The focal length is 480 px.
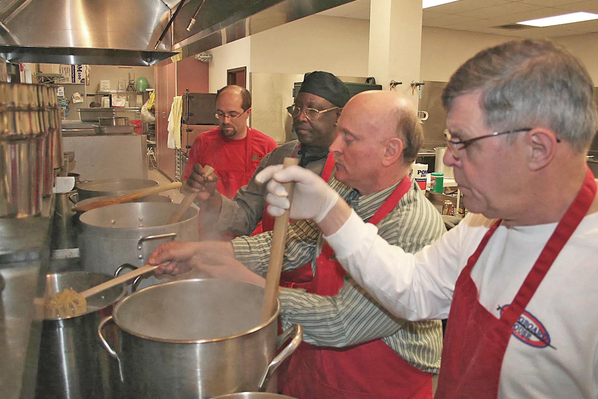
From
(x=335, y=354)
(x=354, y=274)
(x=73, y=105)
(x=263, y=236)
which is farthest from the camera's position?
(x=73, y=105)

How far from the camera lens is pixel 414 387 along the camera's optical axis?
146cm

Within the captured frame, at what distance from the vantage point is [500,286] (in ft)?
3.15

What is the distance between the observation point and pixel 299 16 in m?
1.23

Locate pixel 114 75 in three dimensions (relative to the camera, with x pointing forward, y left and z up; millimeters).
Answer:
(12493, 4849, 3266)

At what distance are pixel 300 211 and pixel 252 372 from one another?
379 millimetres

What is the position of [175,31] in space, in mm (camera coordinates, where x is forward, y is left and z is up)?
(1970, 513, 696)

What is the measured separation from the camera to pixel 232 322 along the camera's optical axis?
128cm

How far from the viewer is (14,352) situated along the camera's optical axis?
77cm

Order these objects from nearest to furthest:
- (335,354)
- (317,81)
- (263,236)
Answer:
(335,354), (263,236), (317,81)

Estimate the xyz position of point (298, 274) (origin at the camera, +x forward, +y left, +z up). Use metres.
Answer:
(2.02, 0.00, -0.32)

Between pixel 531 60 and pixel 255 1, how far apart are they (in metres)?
0.66

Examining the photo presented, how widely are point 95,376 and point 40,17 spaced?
1.53 meters

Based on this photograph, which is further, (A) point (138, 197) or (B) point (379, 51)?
(B) point (379, 51)

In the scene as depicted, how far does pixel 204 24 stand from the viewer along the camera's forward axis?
157 cm

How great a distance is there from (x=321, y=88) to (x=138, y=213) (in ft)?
3.35

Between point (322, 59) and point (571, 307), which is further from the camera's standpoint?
point (322, 59)

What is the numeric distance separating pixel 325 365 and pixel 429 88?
4.26 metres

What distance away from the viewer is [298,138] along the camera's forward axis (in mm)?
2377

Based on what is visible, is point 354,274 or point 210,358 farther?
point 354,274

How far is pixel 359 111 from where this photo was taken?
1470 millimetres

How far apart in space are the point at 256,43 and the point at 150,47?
4.40 metres

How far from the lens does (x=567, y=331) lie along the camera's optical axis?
32.2 inches
